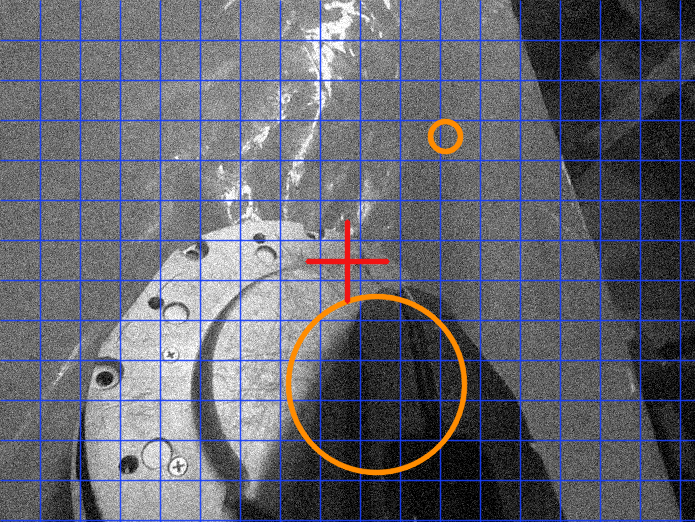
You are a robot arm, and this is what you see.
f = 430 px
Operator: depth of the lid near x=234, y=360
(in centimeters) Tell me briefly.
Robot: I'd say 8.9 centimetres.
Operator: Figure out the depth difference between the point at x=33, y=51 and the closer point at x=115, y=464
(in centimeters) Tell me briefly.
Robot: Roughly 7.5 centimetres farther from the camera.
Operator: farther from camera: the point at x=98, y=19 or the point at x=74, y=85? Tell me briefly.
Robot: The point at x=98, y=19 lies farther out.
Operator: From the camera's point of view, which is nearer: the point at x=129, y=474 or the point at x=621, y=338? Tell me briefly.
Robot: The point at x=129, y=474 is in front.
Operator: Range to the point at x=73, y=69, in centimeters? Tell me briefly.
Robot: I'd say 15.3 centimetres.
